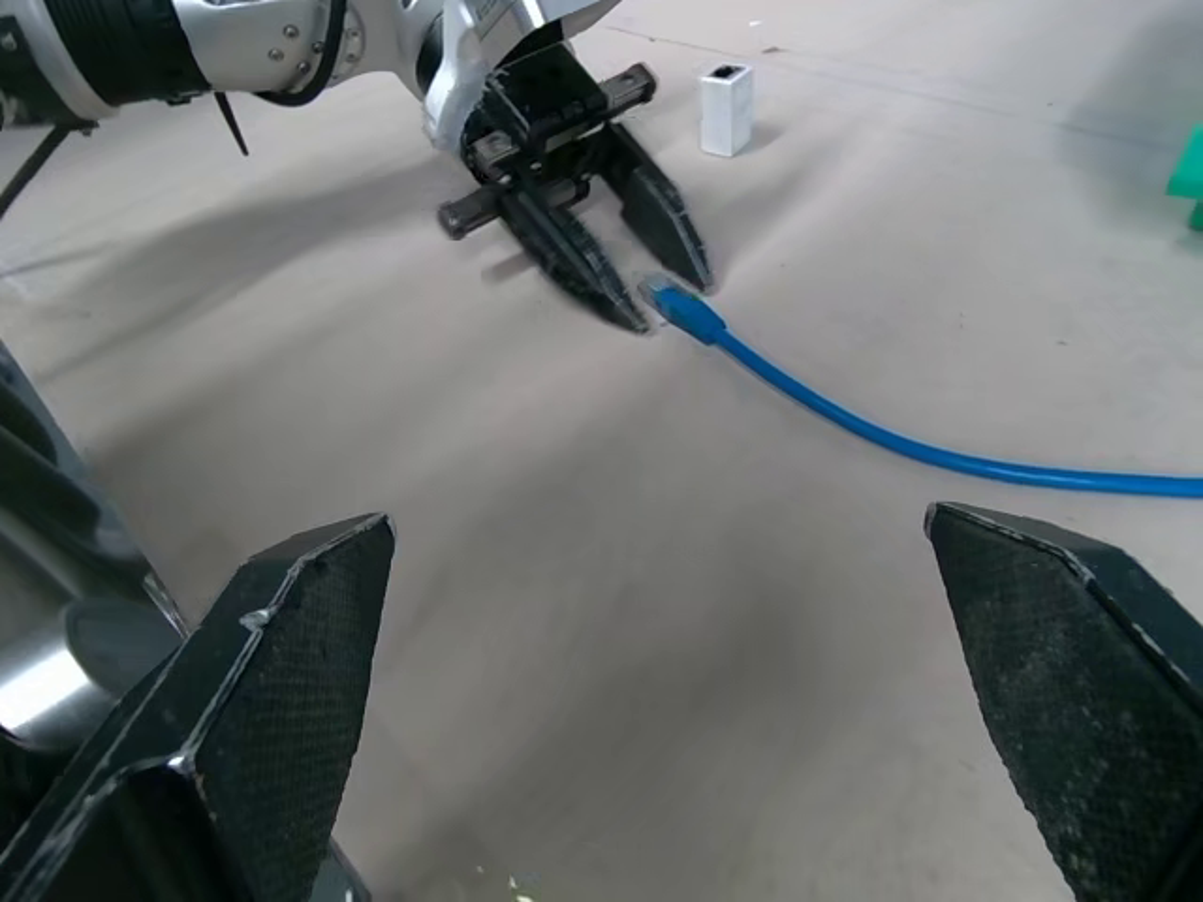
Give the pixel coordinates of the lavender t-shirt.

Lavender t-shirt not found.

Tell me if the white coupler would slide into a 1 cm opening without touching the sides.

No.

